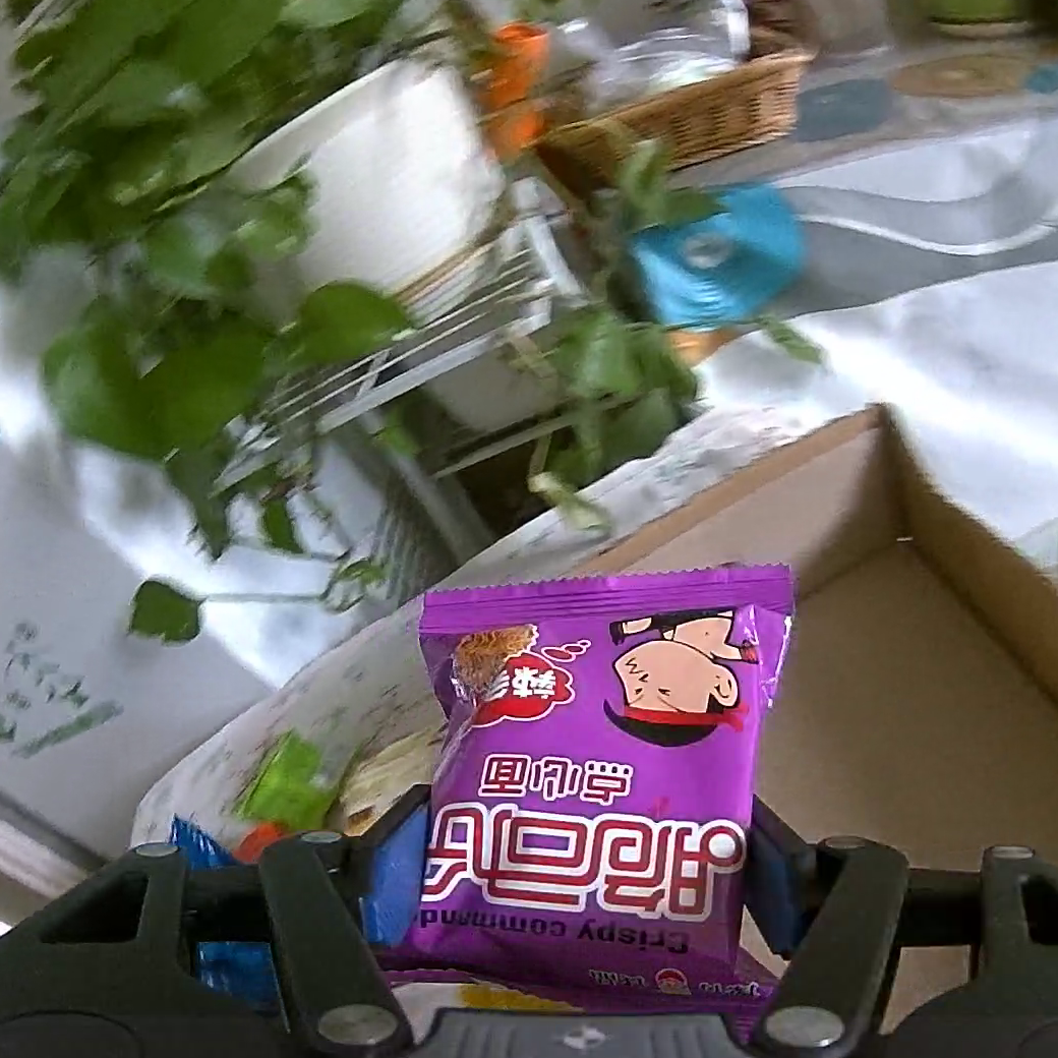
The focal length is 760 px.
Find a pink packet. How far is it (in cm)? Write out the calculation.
Location: (606, 707)
Edge pixels: (436, 770), (751, 791)
Span in the image = √((751 − 436)² + (791 − 770)²) = 316 px
Physical span ≈ 5.4 cm
Depth = focal length × physical span ÷ span in the image = 760 × 5.4 ÷ 316 = 13.0 cm
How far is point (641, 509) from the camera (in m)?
0.469
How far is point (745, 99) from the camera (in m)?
0.388
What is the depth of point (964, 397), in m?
0.478
